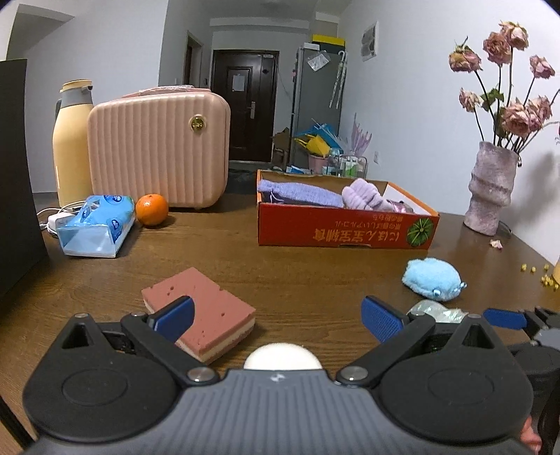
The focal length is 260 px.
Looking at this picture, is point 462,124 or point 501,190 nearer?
point 501,190

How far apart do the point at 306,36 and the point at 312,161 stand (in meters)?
2.834

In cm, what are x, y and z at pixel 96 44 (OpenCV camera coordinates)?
(-203.0, -211.1, 178.6)

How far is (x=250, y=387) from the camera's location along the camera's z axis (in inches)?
2.16

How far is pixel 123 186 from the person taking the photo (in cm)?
46.8

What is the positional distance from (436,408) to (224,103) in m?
0.513

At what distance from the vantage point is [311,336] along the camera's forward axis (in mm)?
250

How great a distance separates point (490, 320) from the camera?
0.848 feet

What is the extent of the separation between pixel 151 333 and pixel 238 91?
4.863 m

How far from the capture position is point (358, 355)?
0.228 metres

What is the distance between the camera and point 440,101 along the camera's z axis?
998mm

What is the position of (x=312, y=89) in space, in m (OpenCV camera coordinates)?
(0.380, -1.651, 2.660)

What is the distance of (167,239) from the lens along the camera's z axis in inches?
15.89

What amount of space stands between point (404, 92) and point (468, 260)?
1399 millimetres

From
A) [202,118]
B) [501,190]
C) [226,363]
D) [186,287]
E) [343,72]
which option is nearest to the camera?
[226,363]

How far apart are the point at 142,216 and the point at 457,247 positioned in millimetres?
624

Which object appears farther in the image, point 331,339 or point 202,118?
point 202,118

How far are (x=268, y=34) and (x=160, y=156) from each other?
4637 mm

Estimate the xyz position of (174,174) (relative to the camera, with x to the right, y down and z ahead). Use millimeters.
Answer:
(-200, -115, 470)

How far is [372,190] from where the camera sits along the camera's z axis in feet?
1.365

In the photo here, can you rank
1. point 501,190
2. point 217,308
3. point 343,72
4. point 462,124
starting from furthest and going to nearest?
1. point 343,72
2. point 462,124
3. point 501,190
4. point 217,308

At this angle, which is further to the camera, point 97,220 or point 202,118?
point 202,118

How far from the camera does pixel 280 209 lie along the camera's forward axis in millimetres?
383
